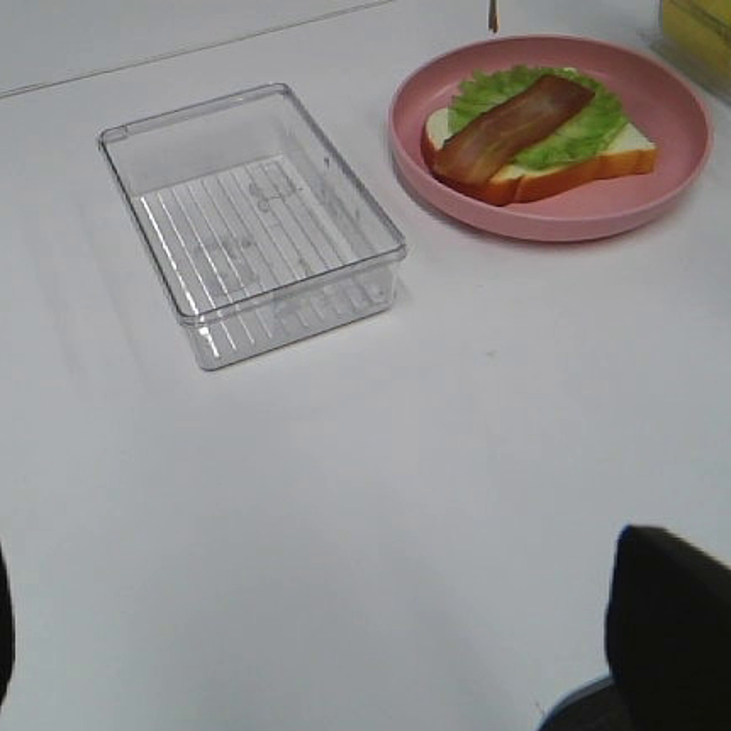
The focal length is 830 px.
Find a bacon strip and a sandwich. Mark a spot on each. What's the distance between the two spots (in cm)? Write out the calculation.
Bacon strip: at (482, 148), depth ≈ 54.1 cm
Sandwich: at (526, 134), depth ≈ 54.8 cm
Difference in the image plane ≈ 3.2 cm
Depth difference = 54.8 − 54.1 = 0.7 cm
Total distance = √(difference in the image plane² + depth difference²) = √(3.2² + 0.7²) = 3.3 cm
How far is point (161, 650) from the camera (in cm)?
36.9
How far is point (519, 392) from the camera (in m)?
0.45
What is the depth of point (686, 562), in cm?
10.4
